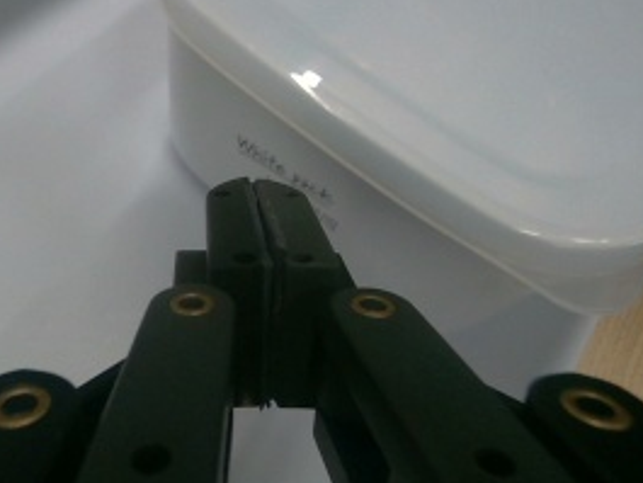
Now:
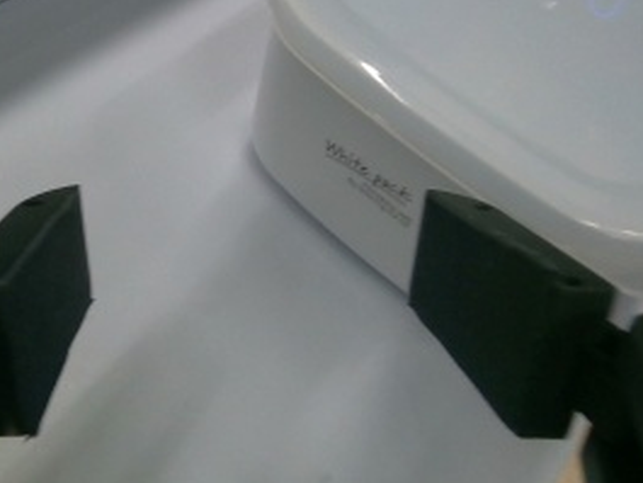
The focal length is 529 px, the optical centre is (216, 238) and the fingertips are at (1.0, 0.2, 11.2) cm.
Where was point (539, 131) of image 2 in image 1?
[472, 117]
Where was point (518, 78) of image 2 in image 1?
[450, 54]
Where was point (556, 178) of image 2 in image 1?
[491, 175]
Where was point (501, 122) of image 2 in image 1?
[427, 110]
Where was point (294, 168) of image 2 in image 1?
[213, 166]
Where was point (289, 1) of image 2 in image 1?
out of view
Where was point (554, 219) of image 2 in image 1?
[484, 226]
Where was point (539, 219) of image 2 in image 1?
[466, 227]
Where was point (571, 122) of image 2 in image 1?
[511, 104]
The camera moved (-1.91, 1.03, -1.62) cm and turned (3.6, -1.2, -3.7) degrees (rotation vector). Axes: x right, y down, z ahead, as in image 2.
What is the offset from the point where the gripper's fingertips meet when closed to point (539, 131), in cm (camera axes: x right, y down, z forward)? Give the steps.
Same point in image 1: (472, 117)
Lens distortion: small
Corrected for the turn = (472, 117) rotated by (-3.6, 1.2, 3.7) degrees = (489, 167)
Parallax in x = 489 - 539 = -50 px
Pixels from centre = 489 - 216 = 273 px
Depth = (focal length · move right - pixels from centre · move ahead) / parallax = (529 · (-1.91) - 273 · (-1.62)) / (-50) = (-1010.39 - (-442.26)) / (-50) = -568.13 / (-50) = 11.4 cm
Right of the camera = (x - centre x) · depth / focal length = (539 - 216) · 11.4 / 529 = 7.0 cm
Down from the camera = (y - centre y) · depth / focal length = (131 - 238) · 11.4 / 529 = -2.3 cm
Offset = (right, down, depth) - fingertips = (7.0, -2.3, 11.4) - (1.0, 0.2, 11.2) = (6.0, -2.5, 0.2) cm
Is that point where the fingertips would close? no
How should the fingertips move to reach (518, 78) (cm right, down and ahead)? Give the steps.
Same point in image 1: (450, 54)
Lens distortion: small
Corrected for the turn = (450, 54) rotated by (-3.6, 1.2, 3.7) degrees = (469, 104)
Parallax in x = 469 - 518 = -49 px
Pixels from centre = 469 - 216 = 253 px
Depth = (focal length · move right - pixels from centre · move ahead) / parallax = (529 · (-1.91) - 253 · (-1.62)) / (-49) = (-1010.39 - (-409.86)) / (-49) = -600.53 / (-49) = 12.3 cm
Right of the camera = (x - centre x) · depth / focal length = (518 - 216) · 12.3 / 529 = 7.0 cm
Down from the camera = (y - centre y) · depth / focal length = (78 - 238) · 12.3 / 529 = -3.7 cm
Offset = (right, down, depth) - fingertips = (7.0, -3.7, 12.3) - (1.0, 0.2, 11.2) = (6.0, -3.9, 1.1) cm
Is that point where the fingertips would close? no
